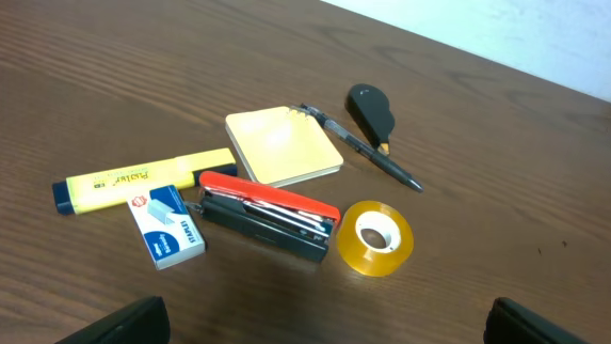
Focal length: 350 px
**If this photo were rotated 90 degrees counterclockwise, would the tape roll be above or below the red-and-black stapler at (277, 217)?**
Above

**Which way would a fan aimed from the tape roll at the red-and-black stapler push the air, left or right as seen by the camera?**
Left

